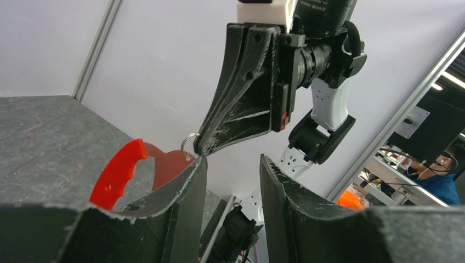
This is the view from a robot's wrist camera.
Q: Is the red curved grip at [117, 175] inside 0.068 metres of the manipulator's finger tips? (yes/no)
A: no
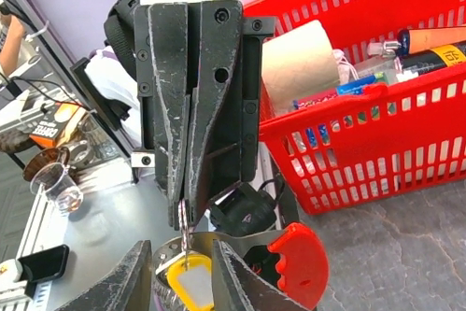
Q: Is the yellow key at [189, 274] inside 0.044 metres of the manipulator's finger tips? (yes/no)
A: yes
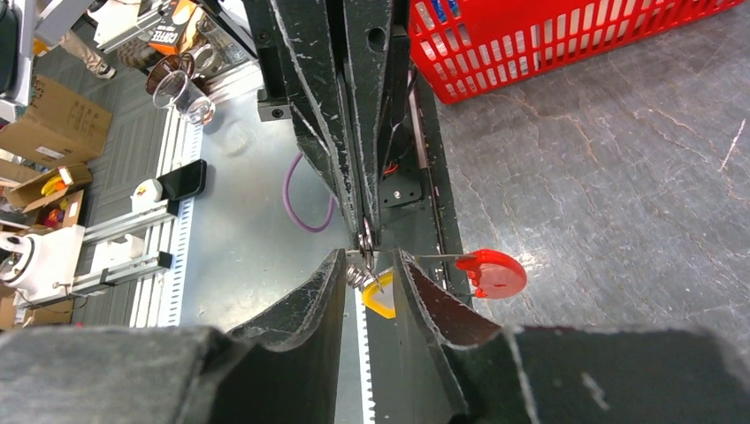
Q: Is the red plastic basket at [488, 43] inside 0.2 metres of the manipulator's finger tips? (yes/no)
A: no
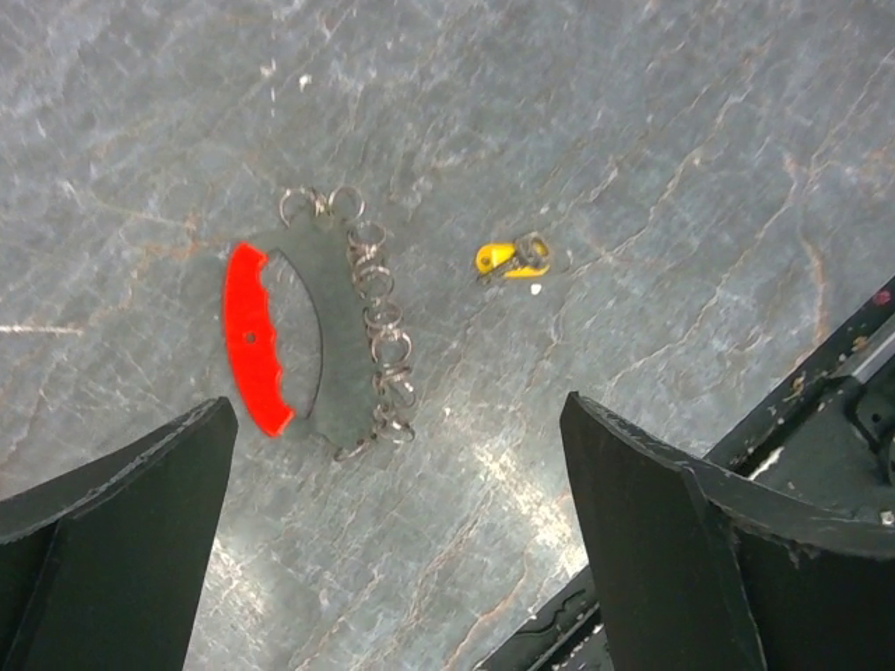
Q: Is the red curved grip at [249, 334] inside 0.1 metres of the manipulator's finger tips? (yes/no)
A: no
